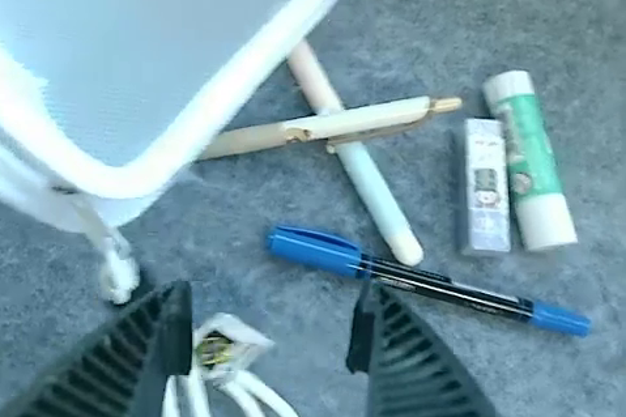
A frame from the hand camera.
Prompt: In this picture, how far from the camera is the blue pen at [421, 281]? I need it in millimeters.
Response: 249

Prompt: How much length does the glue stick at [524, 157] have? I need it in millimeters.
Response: 82

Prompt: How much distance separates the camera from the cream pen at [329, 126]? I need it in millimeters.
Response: 260

